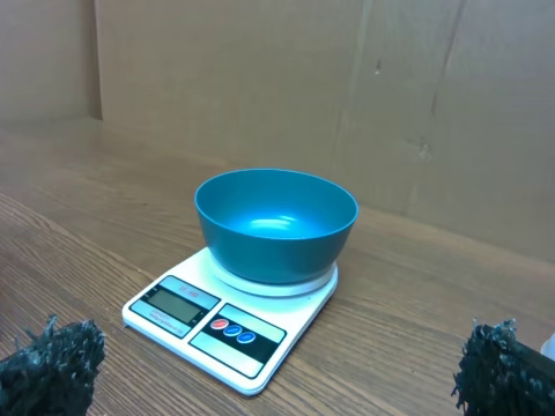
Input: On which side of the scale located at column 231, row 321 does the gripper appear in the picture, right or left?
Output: Right
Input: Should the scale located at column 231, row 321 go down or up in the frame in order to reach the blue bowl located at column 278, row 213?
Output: Up
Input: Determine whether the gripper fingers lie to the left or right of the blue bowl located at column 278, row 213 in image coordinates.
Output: Right
